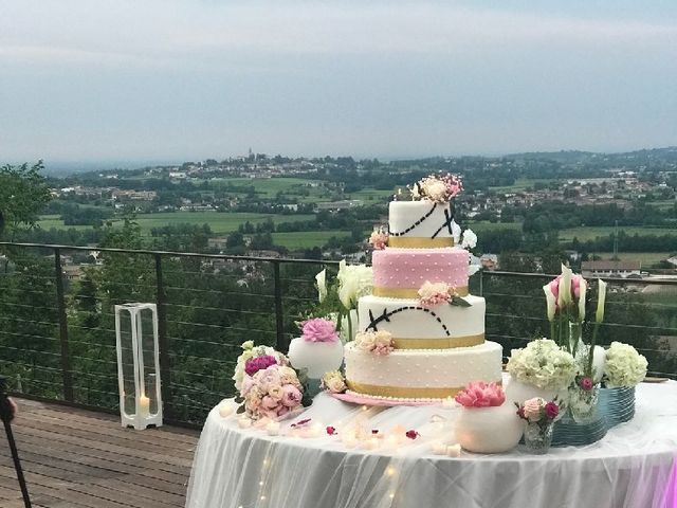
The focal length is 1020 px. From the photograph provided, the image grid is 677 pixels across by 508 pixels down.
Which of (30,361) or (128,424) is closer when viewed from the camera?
(128,424)

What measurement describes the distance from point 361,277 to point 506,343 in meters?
3.14

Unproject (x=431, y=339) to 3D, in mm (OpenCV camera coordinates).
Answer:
(287, 264, 3156)

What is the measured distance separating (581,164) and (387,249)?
7.09 m

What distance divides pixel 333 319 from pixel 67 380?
12.0ft

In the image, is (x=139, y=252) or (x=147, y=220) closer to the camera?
(x=139, y=252)

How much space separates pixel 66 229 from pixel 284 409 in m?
10.6

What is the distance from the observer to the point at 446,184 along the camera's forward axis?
3.37 meters

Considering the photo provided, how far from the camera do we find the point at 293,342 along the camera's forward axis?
3.46 metres

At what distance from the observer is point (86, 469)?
5254mm

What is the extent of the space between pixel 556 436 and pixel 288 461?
743mm

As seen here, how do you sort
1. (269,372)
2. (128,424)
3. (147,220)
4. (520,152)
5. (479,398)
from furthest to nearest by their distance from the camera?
(147,220) > (520,152) > (128,424) > (269,372) > (479,398)

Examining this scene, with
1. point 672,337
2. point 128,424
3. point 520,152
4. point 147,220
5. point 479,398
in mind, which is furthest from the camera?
point 147,220

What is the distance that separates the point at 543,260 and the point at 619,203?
280 cm

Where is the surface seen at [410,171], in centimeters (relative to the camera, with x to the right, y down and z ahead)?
(29, -33, 405)

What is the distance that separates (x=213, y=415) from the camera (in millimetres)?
3361

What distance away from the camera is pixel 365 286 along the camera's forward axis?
351 centimetres

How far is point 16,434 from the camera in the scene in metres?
6.05

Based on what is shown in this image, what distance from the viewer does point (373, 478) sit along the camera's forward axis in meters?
2.71

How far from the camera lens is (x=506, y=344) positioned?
6.41 meters

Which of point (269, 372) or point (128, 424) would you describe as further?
point (128, 424)

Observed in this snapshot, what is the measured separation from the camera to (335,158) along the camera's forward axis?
8906 millimetres

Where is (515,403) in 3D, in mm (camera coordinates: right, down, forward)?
(467, 394, 2686)
